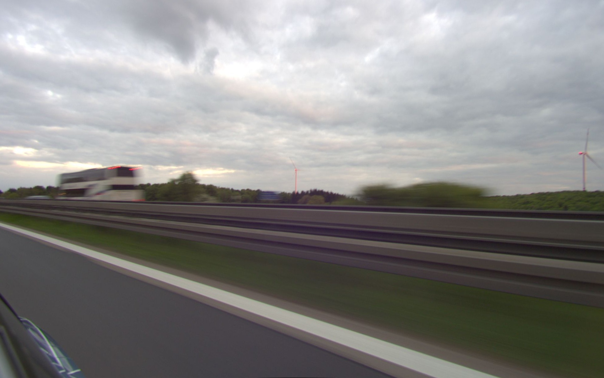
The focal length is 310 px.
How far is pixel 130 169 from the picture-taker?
2616cm

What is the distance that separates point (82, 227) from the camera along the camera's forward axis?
38.6 ft

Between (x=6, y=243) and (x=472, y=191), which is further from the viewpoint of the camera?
(x=472, y=191)

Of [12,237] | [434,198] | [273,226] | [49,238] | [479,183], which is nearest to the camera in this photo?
[273,226]

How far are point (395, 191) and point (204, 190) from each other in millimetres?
28231

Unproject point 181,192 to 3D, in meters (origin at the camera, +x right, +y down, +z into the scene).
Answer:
(-14.89, 0.58, 40.46)

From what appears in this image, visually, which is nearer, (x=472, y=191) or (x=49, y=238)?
(x=49, y=238)

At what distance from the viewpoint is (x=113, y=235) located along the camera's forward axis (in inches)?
387

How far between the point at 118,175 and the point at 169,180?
12685 millimetres

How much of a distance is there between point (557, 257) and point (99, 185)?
32.2 meters

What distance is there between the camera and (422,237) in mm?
5475

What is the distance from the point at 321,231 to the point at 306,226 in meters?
0.37

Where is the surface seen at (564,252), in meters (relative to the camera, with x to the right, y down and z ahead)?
(3.80, 0.89, 4.46)

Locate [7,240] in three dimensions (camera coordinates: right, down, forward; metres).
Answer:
(-9.40, 1.65, 10.17)

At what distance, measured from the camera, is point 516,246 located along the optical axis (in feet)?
15.7

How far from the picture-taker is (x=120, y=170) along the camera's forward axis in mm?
25747

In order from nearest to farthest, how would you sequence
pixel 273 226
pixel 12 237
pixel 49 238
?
pixel 273 226, pixel 49 238, pixel 12 237

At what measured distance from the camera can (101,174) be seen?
1112 inches

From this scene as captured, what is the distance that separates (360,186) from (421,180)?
4.23 m

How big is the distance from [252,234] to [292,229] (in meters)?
4.77

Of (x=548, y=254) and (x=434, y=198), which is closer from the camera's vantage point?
(x=548, y=254)

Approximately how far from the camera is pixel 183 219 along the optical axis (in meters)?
10.5

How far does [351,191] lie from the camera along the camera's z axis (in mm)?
23060
